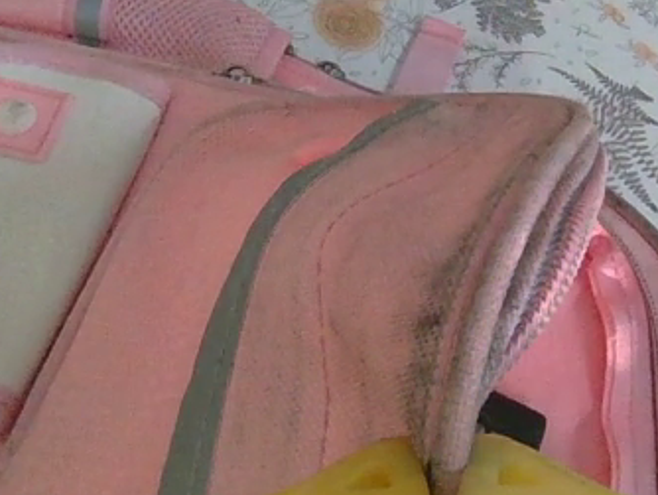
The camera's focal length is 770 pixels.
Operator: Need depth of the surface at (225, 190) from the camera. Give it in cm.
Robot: Roughly 22.8 cm.
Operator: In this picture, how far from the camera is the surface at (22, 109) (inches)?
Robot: Its depth is about 9.7 in.
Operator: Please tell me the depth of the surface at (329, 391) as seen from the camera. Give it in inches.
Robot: Roughly 4.6 in from the viewpoint.
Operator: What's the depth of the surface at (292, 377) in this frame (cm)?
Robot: Somewhere near 12.4 cm.
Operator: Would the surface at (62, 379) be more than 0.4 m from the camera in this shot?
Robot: no
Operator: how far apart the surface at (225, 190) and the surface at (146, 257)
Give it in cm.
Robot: Estimated: 2.9 cm.
